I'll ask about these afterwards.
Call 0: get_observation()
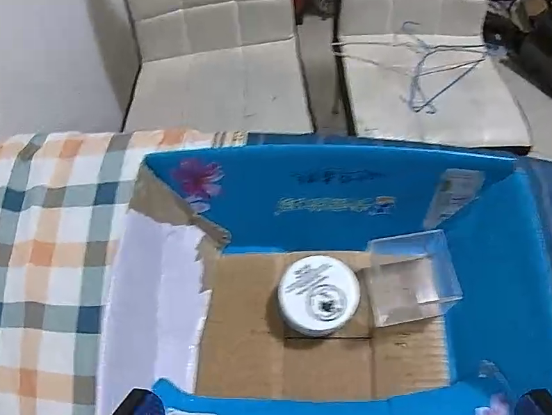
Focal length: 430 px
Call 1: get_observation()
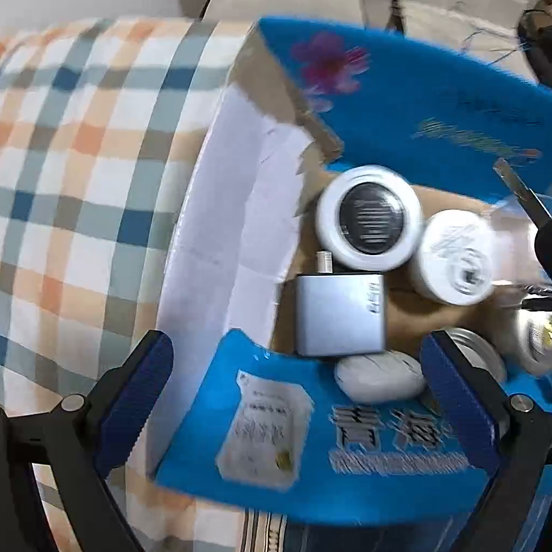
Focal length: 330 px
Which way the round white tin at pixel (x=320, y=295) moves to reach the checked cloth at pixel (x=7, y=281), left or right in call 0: left.
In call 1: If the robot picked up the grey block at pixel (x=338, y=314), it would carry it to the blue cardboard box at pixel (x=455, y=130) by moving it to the right in the frame.
